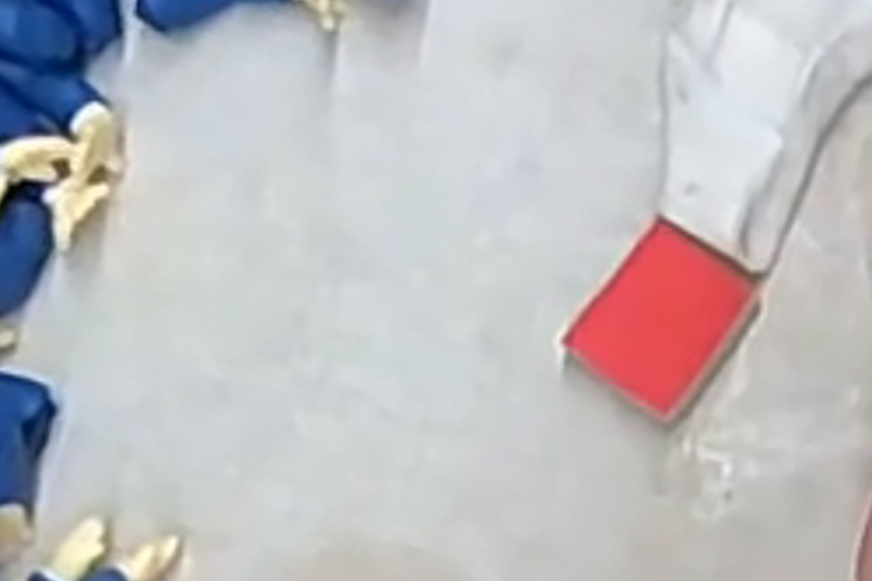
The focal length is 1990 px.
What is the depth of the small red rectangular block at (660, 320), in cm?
26.9
